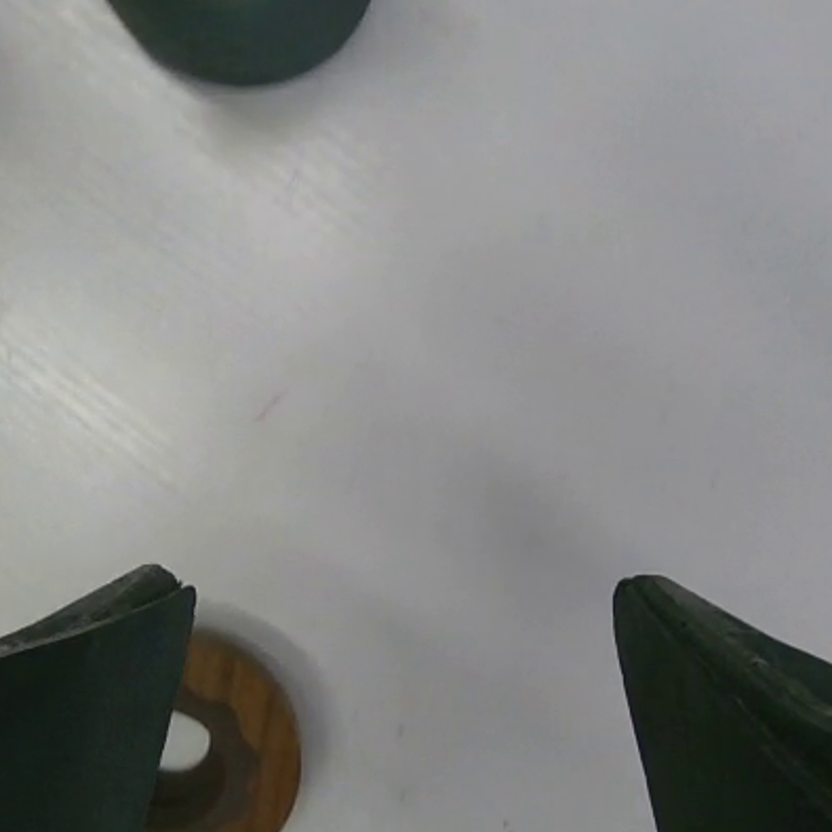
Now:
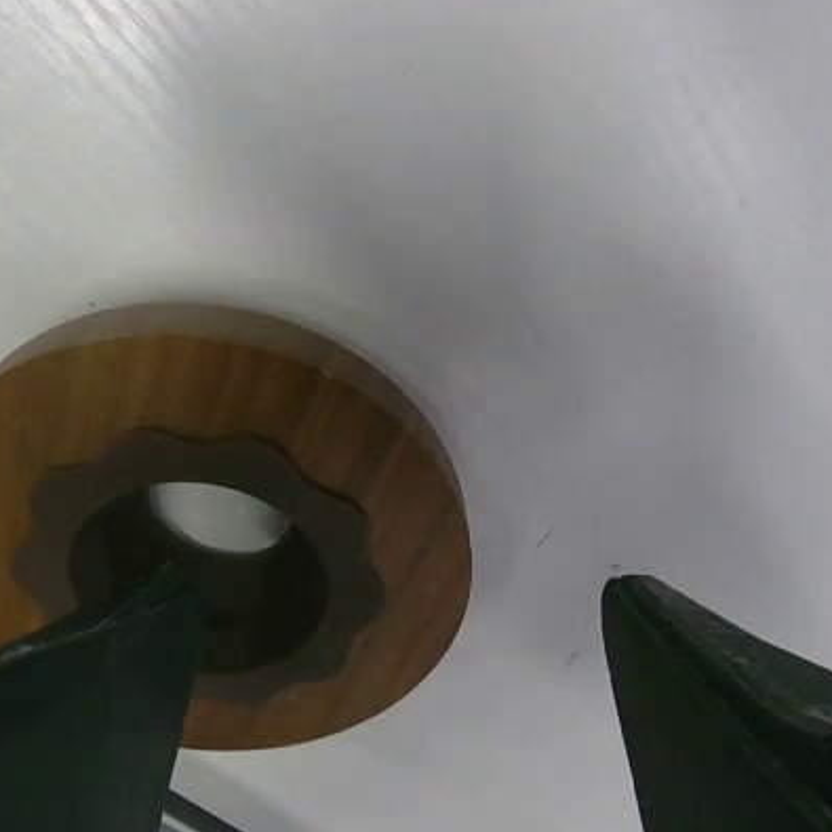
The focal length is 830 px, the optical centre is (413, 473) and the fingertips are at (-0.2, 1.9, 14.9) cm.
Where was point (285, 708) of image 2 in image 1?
out of view
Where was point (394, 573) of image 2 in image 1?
[256, 741]
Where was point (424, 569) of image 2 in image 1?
[270, 734]
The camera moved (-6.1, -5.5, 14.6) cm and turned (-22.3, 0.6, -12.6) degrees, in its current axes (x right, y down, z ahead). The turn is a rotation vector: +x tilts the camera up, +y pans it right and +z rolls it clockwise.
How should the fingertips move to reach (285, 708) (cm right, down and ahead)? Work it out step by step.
In image 1: out of view, so can't triangulate
Depth by eye ≈ 17.5 cm
Right of the camera = (x − centre x) × depth / focal length = (285 − 413) × 17.5 / 830 = -2.7 cm
Down from the camera = (y − centre y) × depth / focal length = (708 − 473) × 17.5 / 830 = 5.0 cm
Offset = (right, down, depth) − fingertips = (-2.7, 5.0, 17.5) − (-0.2, 1.9, 14.9) = (-2.5, 3.1, 2.6) cm
Between the fingers? no
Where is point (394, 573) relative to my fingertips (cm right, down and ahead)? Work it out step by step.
In image 1: (256, 741)
Lens distortion: small
With the camera's turn undone = (256, 741) rotated by (22.3, -0.6, 12.6) degrees = (235, 372)
Parallax in y = 372 − 573 = -201 px
Pixels from centre = 372 − 473 = -101 px
Depth = (focal length × move down − pixels from centre × move ahead) / parallax = (830 × (-5.5) − (-101) × 14.6) / (-201) = (-4565 − (-1474.6)) / (-201) = -3090.4 / (-201) = 15.4 cm
Right of the camera = (x − centre x) × depth / focal length = (394 − 413) × 15.4 / 830 = -0.4 cm
Down from the camera = (y − centre y) × depth / focal length = (573 − 473) × 15.4 / 830 = 1.9 cm
Offset = (right, down, depth) − fingertips = (-0.4, 1.9, 15.4) − (-0.2, 1.9, 14.9) = (-0.2, 0.0, 0.5) cm
Between the fingers? yes
